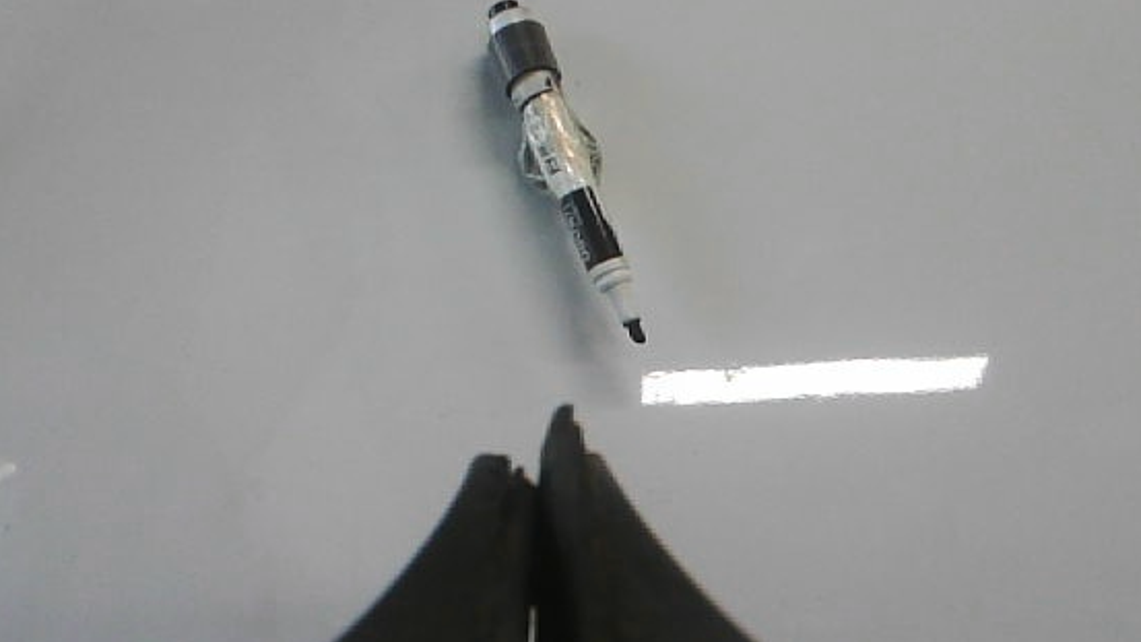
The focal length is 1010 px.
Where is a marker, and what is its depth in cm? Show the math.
Position in the image: (562, 153)
Opposite edges: (491, 8), (644, 342)
Apparent size = sqrt((644 - 491)^2 + (342 - 8)^2) = 367 px
True size: about 13.6 cm
Distance from the camera = focal length * true size / apparent size = 1010 * 13.6 / 367 = 37.4 cm
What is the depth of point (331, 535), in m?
0.36
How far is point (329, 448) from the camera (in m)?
0.37
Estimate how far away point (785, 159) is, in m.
0.38
